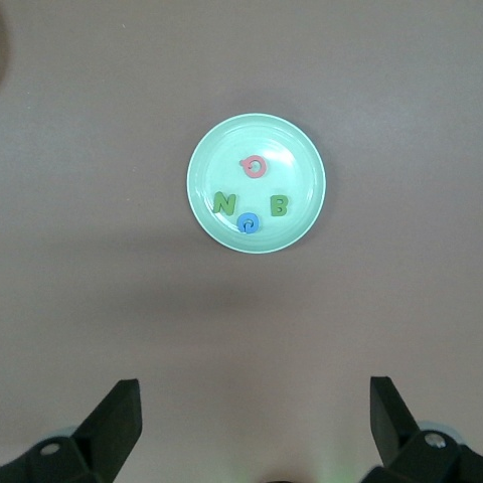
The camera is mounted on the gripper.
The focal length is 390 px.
Tell me the sideways offset of the mint green plate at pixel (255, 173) relative to the end effector. Tell me briefly.
0.023 metres to the left.
Tell me whether the jaws would still fall short of the mint green plate once pushed 0.3 metres along their axis. Return a boolean.
true
In image space from the wrist cam, does the gripper go up or down toward the mint green plate? Use a full sentence.
Shift up, then it points at the mint green plate.
